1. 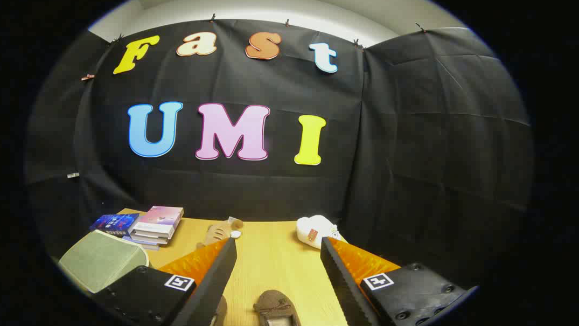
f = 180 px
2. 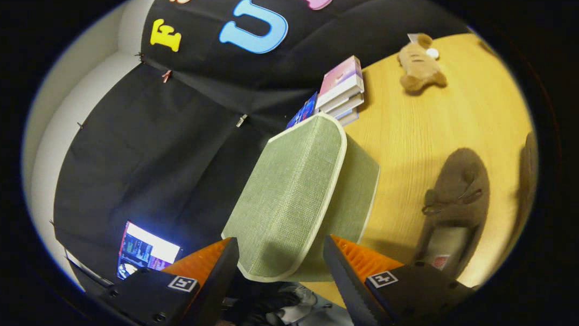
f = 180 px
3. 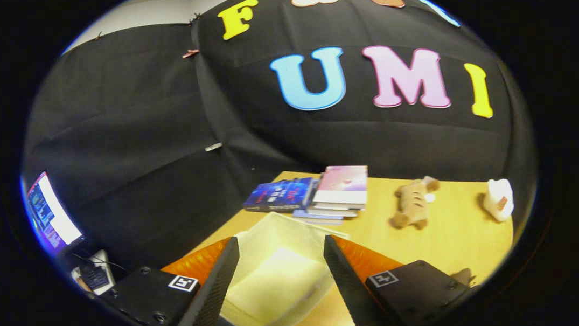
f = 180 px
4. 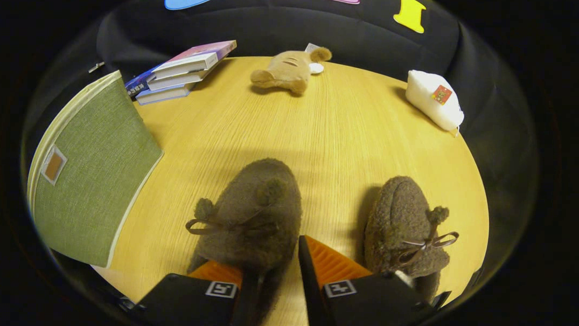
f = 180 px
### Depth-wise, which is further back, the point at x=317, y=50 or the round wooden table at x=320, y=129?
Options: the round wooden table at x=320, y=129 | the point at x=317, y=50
the point at x=317, y=50

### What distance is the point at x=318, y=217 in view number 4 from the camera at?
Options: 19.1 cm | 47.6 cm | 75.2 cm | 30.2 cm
19.1 cm

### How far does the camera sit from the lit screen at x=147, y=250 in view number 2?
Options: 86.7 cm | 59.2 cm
59.2 cm

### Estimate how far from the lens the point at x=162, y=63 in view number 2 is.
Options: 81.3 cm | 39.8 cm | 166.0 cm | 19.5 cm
81.3 cm

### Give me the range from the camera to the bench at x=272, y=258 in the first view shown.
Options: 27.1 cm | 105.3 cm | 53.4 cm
53.4 cm

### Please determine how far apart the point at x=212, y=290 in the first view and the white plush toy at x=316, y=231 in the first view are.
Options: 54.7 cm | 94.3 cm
54.7 cm

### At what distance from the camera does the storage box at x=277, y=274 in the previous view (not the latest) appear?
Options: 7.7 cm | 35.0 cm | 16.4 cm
35.0 cm

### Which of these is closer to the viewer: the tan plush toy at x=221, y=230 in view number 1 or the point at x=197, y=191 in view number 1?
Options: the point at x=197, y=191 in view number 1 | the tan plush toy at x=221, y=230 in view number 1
the tan plush toy at x=221, y=230 in view number 1

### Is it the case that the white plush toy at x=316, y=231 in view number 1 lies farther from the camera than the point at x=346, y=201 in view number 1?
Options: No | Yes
No

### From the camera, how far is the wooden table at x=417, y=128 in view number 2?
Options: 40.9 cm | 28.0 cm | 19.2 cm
28.0 cm

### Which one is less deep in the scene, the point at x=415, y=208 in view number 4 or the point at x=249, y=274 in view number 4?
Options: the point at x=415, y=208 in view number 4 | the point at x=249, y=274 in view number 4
the point at x=249, y=274 in view number 4

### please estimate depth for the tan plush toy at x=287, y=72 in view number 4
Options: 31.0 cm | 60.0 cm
31.0 cm

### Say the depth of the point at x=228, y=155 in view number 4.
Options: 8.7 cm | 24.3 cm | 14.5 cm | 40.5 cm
24.3 cm

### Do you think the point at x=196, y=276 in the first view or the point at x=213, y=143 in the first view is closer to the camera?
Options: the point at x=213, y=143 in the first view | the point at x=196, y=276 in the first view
the point at x=196, y=276 in the first view

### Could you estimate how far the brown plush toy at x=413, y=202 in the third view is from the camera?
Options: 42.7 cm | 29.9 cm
42.7 cm

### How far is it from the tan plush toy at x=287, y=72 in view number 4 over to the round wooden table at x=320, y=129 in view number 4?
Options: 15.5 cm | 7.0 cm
15.5 cm

